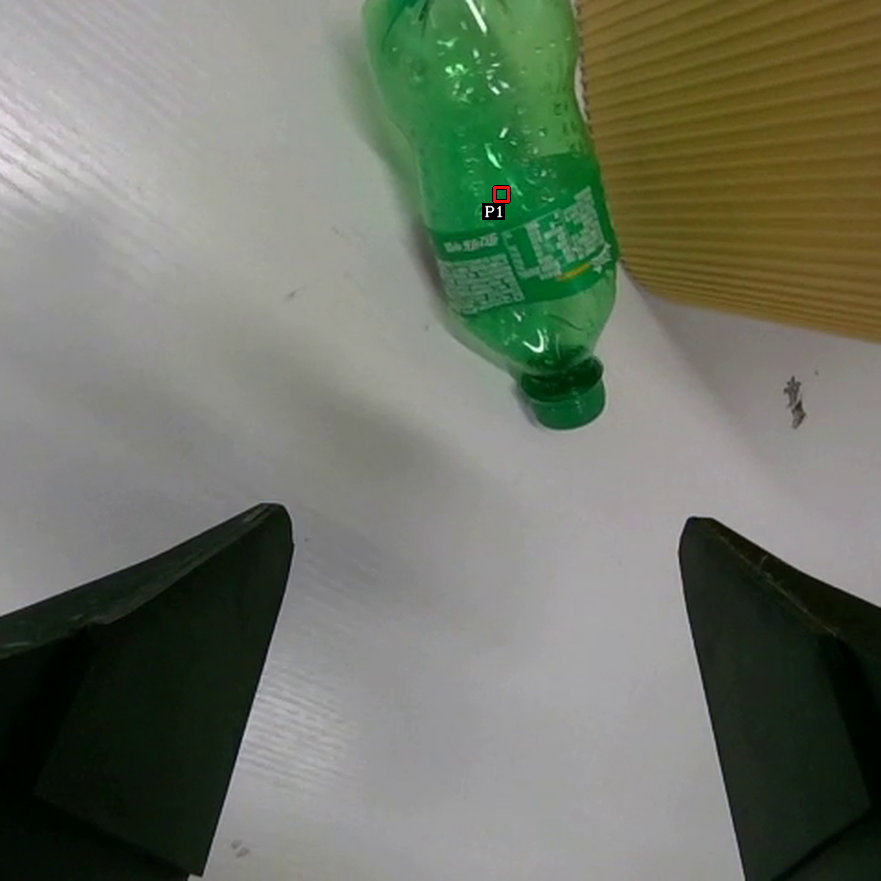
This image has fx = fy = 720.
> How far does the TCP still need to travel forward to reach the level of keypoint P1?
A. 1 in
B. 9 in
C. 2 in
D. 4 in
D
